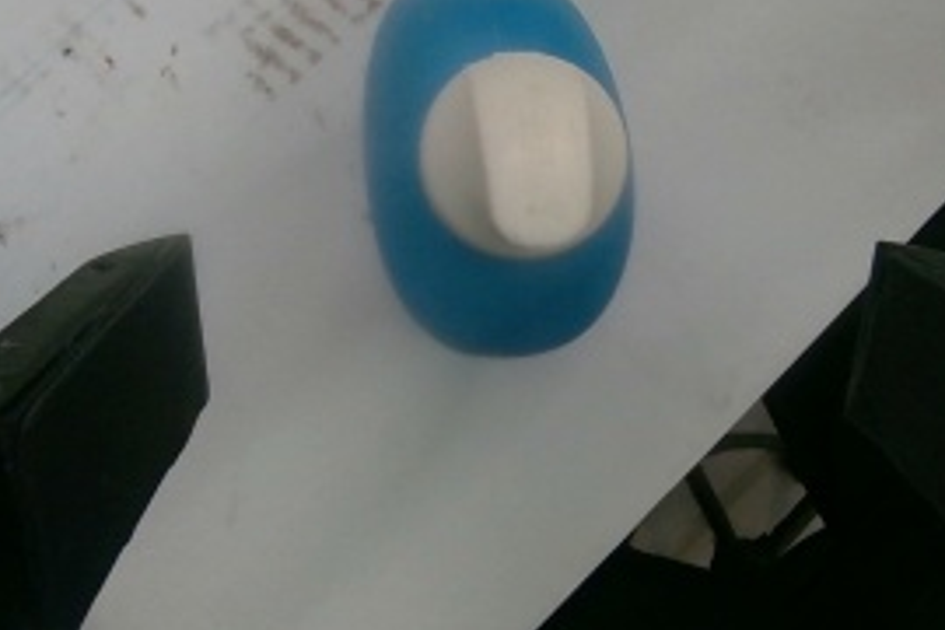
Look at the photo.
**Question:** teleop here, will the white cap fit between the pads at 5 cm open? Answer yes or no.
**Answer:** yes

